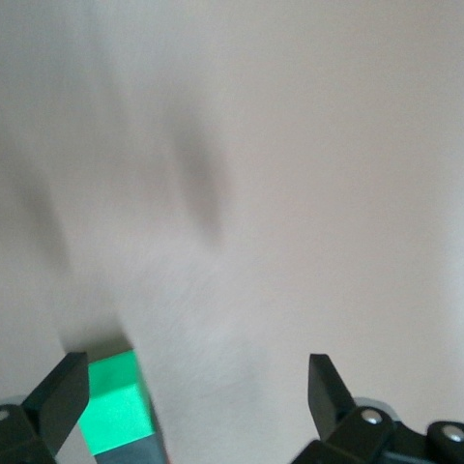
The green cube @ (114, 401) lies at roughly 200mm from the camera.
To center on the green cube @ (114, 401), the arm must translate left.
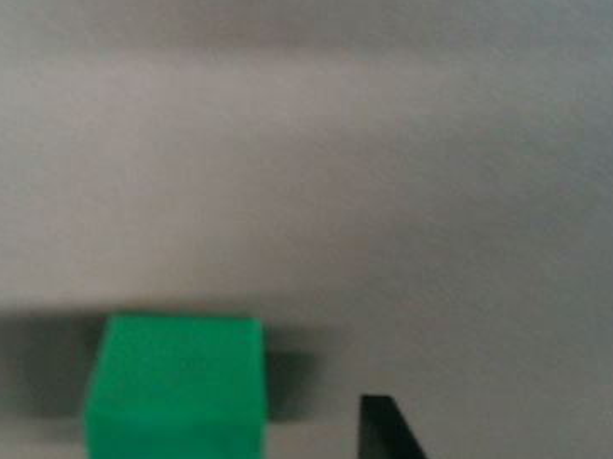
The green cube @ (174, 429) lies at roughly 122mm from the camera.
